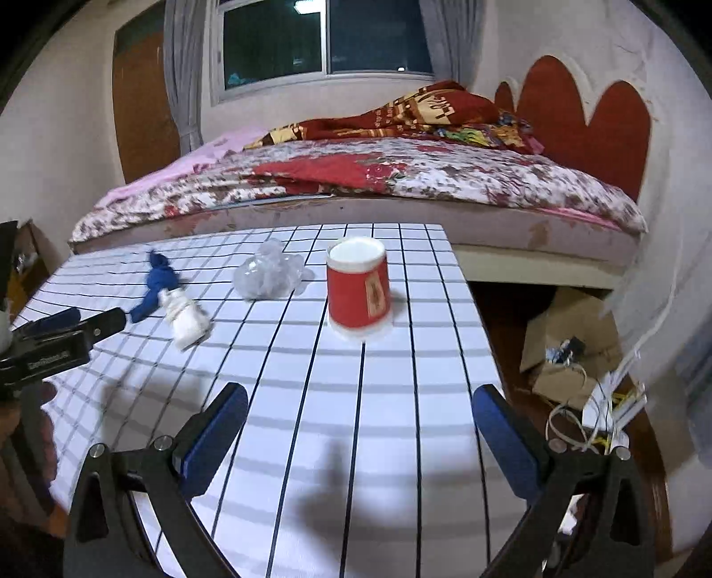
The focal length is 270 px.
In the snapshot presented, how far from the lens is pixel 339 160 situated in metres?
0.565

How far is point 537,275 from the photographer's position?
60.7 centimetres

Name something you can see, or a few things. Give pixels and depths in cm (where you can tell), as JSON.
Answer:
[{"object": "upside-down red paper cup", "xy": [358, 289], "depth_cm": 23.2}, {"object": "blue cloth scrap", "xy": [158, 285]}, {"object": "white crumpled tissue", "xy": [187, 318], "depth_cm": 26.1}, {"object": "cardboard box", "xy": [570, 338], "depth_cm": 73.6}, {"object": "clear crumpled plastic wrap", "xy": [269, 274]}, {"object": "checked table", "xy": [378, 423], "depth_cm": 19.3}]

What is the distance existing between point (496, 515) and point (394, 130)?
1422mm

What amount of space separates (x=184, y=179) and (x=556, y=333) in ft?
3.964

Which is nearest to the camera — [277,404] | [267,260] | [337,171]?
[277,404]

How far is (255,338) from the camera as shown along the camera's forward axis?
10.66 inches

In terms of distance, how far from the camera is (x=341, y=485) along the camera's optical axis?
0.513ft

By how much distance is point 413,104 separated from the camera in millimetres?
1203

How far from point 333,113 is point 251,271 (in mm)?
1798

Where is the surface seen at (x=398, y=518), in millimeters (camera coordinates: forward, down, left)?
(135, 136, -25)

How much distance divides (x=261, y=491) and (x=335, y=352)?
14.1 centimetres

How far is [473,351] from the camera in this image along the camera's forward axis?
240 millimetres

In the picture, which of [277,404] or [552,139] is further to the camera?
[552,139]

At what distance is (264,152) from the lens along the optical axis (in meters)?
0.826

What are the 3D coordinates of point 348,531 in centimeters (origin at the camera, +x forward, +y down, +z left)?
(12.9, 14.3, 0.7)

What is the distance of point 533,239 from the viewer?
53.4 centimetres

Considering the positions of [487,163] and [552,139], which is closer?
[487,163]
